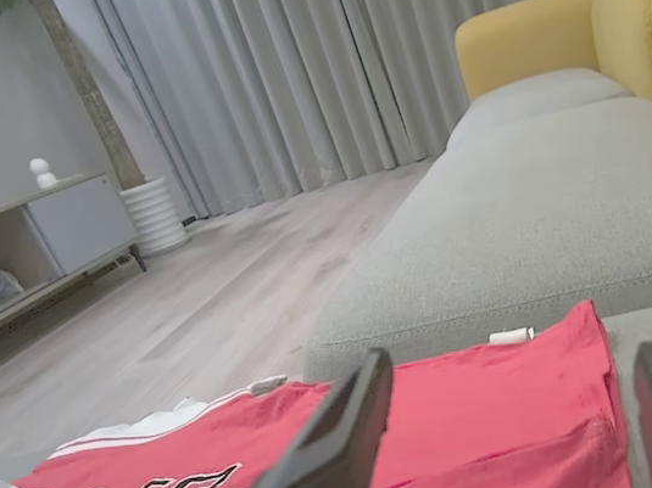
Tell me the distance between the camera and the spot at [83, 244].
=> 2.96 m
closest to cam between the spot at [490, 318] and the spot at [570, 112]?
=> the spot at [490, 318]
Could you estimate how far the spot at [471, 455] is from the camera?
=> 0.27 m
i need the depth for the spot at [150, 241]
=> 3.51 m
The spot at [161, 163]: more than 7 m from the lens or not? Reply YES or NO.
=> NO
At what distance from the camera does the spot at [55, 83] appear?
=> 3.62 m
